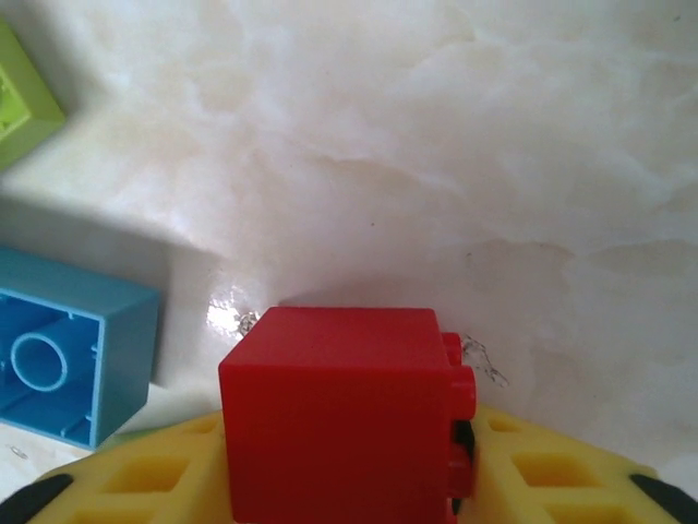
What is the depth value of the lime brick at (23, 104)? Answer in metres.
0.088 meters.
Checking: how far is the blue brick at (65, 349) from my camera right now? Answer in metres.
0.089 meters.
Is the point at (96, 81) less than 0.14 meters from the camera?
Yes.
